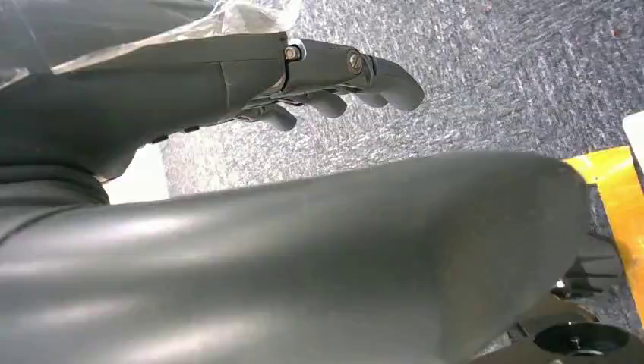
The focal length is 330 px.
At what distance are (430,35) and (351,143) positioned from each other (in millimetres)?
294

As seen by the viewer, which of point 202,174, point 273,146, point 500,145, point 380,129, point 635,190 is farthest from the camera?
point 202,174

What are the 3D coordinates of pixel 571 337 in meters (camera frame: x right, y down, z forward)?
(0.166, 0.102, 0.216)

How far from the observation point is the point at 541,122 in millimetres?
530

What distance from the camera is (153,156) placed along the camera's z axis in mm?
1715

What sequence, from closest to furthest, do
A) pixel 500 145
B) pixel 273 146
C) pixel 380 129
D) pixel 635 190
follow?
pixel 635 190, pixel 500 145, pixel 380 129, pixel 273 146

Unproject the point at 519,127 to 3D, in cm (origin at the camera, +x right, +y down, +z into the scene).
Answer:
(33.5, -9.5, 55.2)

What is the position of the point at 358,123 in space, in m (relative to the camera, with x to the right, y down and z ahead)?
(0.090, -0.147, 0.799)

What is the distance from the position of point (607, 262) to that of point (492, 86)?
325 millimetres

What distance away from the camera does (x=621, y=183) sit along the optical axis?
464 millimetres

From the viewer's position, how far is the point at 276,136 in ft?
3.400

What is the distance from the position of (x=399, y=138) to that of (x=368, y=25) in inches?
10.94

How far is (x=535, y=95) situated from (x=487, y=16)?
169 millimetres

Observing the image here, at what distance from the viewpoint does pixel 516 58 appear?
1.807 feet

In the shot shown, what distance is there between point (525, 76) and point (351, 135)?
0.387 m

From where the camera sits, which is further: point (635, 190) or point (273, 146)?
point (273, 146)

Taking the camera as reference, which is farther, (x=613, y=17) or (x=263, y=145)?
(x=263, y=145)

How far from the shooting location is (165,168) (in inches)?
66.15

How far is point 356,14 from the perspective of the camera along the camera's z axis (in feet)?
2.573

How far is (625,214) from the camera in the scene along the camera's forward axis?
18.26 inches

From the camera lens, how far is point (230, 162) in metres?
1.239

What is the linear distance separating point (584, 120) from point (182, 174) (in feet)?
4.849
